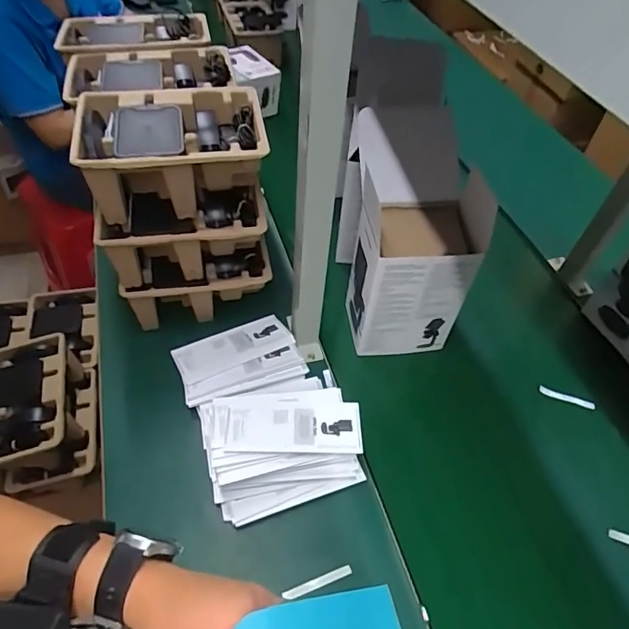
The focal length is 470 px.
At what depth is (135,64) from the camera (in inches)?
26.91

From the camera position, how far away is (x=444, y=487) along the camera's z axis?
2.574 feet

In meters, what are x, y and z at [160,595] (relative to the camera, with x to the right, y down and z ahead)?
(-0.104, 0.190, 0.318)

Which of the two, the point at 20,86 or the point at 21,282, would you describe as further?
the point at 21,282

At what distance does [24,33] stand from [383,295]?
941 millimetres

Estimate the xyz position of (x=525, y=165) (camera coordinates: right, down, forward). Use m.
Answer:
(0.369, -0.260, 0.812)

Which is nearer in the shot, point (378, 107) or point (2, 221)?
point (378, 107)

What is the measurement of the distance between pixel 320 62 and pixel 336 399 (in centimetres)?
42.1

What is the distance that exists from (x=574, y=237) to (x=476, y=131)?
1.058ft

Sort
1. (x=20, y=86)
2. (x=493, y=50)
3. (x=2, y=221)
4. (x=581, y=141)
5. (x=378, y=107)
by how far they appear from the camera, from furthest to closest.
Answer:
(x=493, y=50) → (x=581, y=141) → (x=2, y=221) → (x=20, y=86) → (x=378, y=107)

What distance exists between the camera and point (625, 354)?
79.2 centimetres

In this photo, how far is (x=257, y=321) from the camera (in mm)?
794

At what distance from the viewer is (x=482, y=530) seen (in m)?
0.741

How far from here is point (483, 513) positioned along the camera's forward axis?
29.56 inches

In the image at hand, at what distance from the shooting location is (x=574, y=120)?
5.852 feet

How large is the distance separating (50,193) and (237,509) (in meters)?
1.203

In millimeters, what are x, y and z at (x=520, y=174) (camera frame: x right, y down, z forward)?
(365, -248, 824)

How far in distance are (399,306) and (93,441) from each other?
0.622 m

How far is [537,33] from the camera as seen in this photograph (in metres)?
0.703

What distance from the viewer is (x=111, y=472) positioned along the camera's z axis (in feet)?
2.372

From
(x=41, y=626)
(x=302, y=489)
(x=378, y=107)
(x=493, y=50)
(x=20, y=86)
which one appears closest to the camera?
(x=41, y=626)

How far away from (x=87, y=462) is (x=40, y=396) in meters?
0.147
